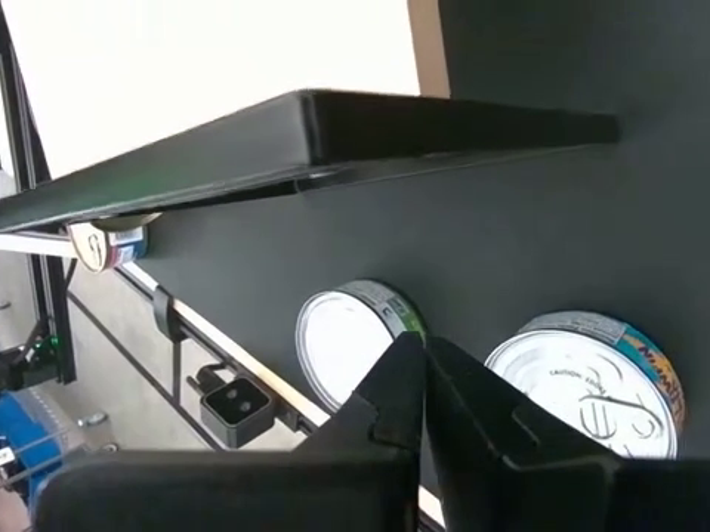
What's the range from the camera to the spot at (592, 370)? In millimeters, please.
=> about 195 millimeters
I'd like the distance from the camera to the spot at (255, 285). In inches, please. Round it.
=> about 15 inches
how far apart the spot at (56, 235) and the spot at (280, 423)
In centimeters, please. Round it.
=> about 38 centimeters
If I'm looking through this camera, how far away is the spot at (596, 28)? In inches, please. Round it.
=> about 7 inches
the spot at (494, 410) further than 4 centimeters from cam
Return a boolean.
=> true
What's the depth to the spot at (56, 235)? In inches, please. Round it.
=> about 23 inches
